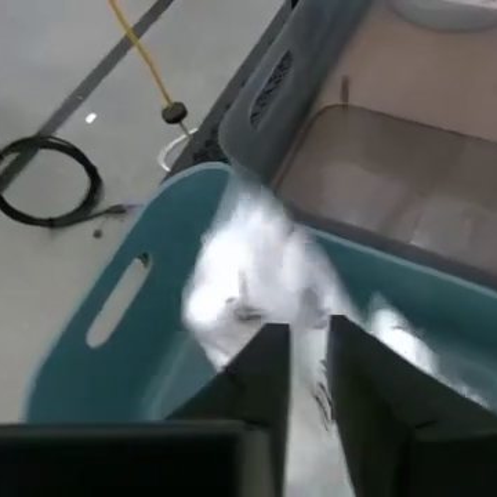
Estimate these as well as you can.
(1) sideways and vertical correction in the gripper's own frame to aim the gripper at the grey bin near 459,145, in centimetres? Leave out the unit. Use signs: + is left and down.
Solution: -11.0, -2.4
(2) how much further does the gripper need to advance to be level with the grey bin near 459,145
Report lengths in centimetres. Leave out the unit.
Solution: 18.7
